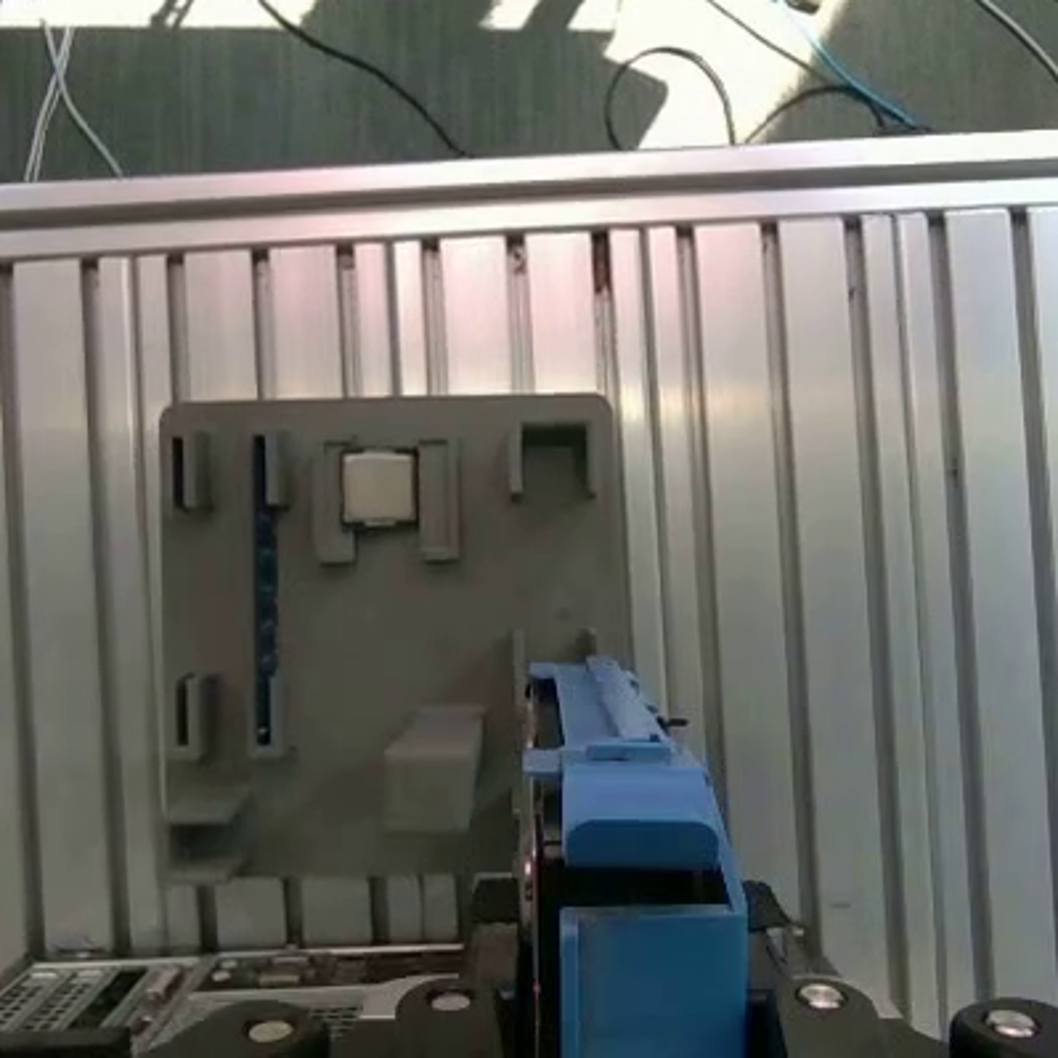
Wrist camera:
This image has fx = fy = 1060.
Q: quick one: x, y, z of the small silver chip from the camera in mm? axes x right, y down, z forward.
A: (-76, -15, 472)
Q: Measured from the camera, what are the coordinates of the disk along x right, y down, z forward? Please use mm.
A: (9, 37, 122)
